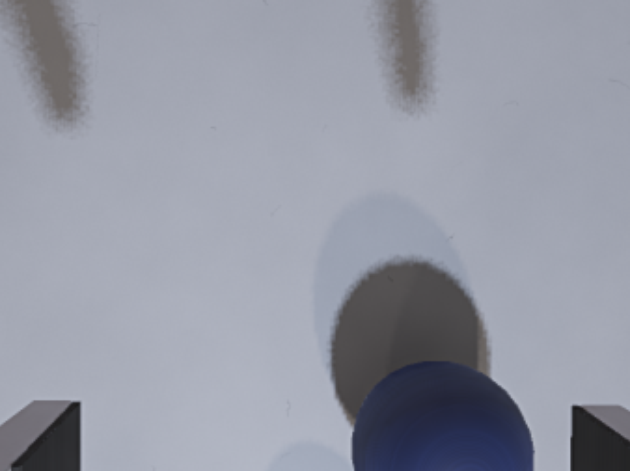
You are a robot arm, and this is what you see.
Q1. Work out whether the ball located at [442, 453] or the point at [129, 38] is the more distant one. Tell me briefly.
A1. Farther: the point at [129, 38]

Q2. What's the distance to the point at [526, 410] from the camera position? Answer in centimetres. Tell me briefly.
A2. Close to 27.1 cm.

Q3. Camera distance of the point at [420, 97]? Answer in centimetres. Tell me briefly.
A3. Somewhere near 25.9 cm.

